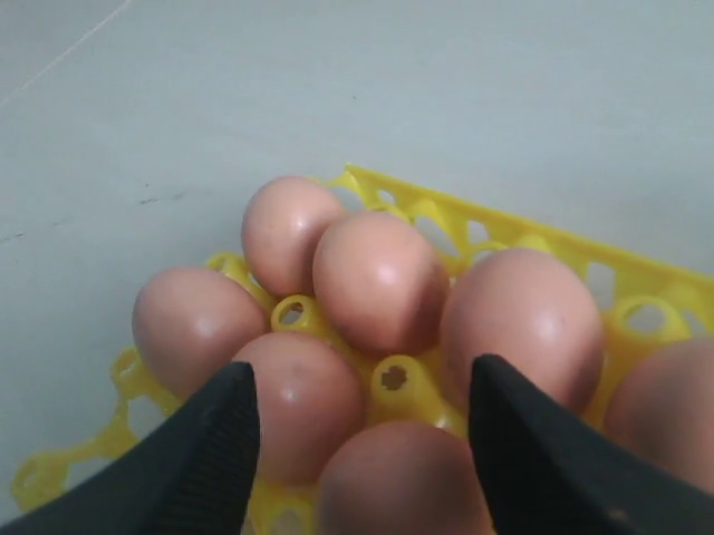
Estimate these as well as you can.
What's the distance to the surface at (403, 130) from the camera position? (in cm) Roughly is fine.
approximately 31 centimeters
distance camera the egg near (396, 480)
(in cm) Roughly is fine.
approximately 11 centimeters
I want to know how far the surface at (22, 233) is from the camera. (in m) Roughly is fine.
approximately 0.40 meters
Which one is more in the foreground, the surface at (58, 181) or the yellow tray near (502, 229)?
the yellow tray near (502, 229)
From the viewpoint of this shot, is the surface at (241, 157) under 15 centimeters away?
no
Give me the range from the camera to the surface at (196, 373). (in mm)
approximately 174 millimeters
